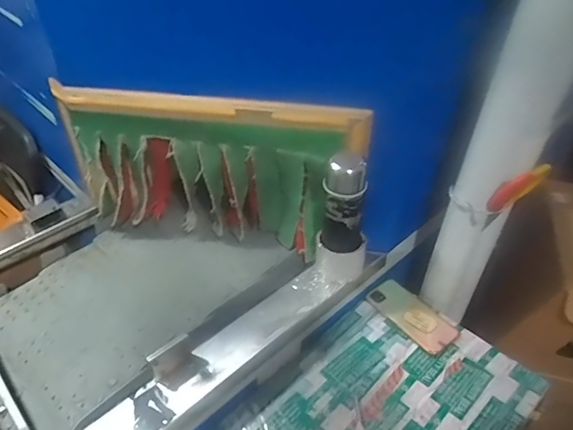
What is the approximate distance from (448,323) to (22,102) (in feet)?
3.542

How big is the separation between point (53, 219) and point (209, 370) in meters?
0.515

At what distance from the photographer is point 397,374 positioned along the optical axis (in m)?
0.789

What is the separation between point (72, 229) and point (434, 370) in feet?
2.553

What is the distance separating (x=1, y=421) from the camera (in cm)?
70.7

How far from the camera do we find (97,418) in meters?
0.678

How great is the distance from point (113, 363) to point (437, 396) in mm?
532

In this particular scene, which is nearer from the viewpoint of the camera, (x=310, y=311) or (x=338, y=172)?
(x=338, y=172)

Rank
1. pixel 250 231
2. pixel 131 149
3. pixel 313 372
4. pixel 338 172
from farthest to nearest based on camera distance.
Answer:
1. pixel 250 231
2. pixel 131 149
3. pixel 313 372
4. pixel 338 172

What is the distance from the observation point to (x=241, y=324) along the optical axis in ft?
2.553

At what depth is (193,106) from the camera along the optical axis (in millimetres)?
792

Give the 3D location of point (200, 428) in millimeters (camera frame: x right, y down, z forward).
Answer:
(-131, 328, 721)

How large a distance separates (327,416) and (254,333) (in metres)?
0.170

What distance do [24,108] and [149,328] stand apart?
68.3 centimetres

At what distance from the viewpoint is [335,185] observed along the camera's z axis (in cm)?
73.5

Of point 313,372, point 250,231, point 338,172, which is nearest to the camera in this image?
point 338,172

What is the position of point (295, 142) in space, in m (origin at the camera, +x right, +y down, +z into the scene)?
(0.015, -0.122, 0.801)

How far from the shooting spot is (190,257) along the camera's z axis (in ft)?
3.077

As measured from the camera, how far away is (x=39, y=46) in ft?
2.727

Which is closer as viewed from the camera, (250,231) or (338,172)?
(338,172)

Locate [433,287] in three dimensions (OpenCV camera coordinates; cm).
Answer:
(27.8, 13.7, 90.7)

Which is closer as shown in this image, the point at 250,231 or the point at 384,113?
the point at 384,113

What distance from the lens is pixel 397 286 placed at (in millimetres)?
922
